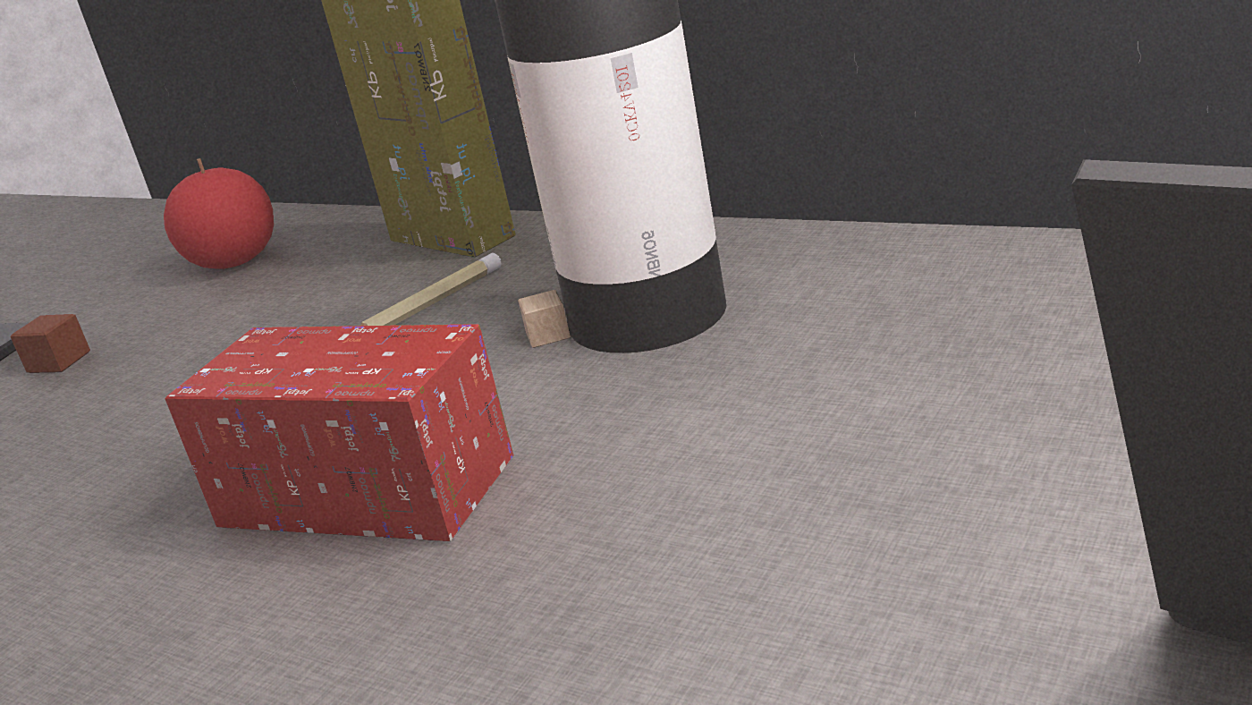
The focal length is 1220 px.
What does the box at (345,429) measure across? Close to 93 mm.
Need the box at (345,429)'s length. Roughly 142 mm at its longest.
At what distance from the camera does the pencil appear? 741 mm or so.
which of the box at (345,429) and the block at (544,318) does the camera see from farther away I'd go with the block.
